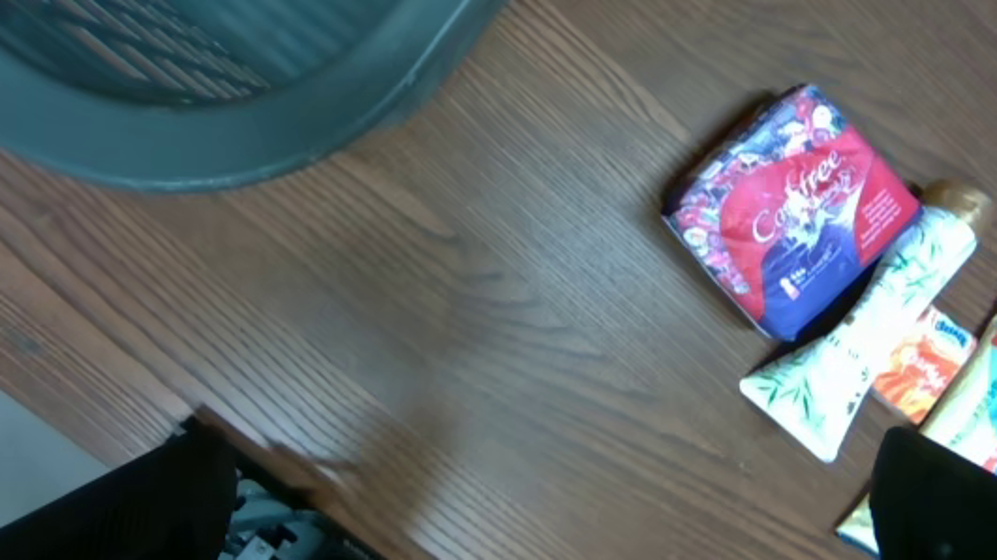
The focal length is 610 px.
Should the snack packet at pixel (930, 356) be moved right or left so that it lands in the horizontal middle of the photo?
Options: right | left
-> left
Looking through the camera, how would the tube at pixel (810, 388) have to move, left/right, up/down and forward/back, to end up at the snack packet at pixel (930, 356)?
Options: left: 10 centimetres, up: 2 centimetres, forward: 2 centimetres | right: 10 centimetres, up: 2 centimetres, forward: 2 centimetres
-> right: 10 centimetres, up: 2 centimetres, forward: 2 centimetres
